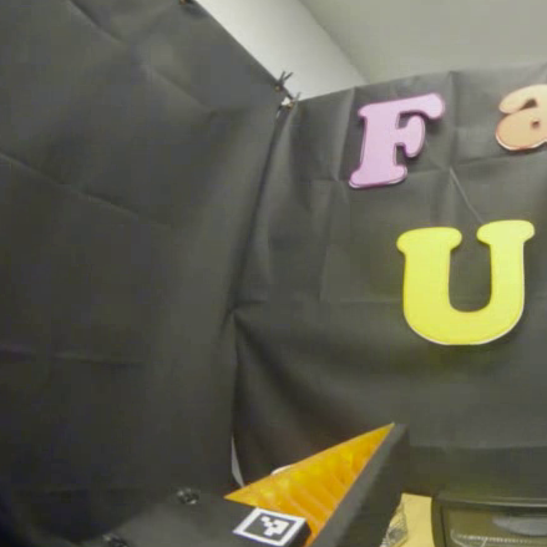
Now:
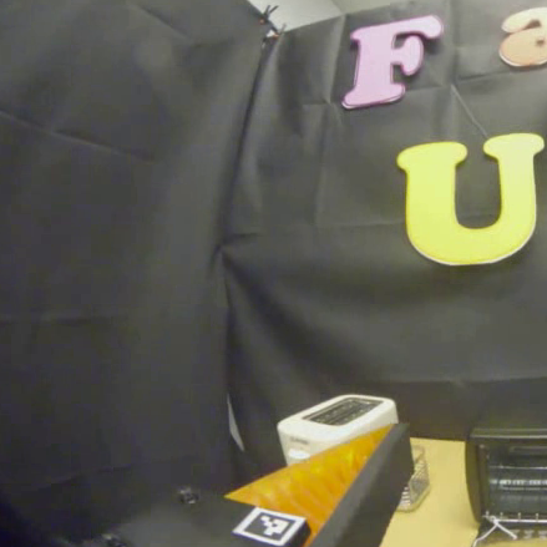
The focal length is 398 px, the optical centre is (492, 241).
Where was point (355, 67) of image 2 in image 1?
[361, 146]
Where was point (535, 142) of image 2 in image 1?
[526, 229]
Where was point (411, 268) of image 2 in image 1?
[408, 344]
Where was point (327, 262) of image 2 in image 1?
[330, 334]
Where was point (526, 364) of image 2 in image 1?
[512, 438]
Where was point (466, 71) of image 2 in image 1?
[464, 154]
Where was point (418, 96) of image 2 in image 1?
[418, 179]
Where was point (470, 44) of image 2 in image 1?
[469, 125]
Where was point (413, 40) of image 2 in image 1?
[415, 120]
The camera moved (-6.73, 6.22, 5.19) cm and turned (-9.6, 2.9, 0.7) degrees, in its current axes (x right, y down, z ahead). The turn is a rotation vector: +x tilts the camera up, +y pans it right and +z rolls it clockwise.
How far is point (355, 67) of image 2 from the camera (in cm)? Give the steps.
Same point in image 1: (361, 146)
Lens distortion: too large to triangulate
Estimated depth ≈ 107.5 cm
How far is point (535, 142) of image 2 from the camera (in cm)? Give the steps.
Same point in image 1: (526, 229)
Lens distortion: too large to triangulate
Estimated depth ≈ 92.6 cm
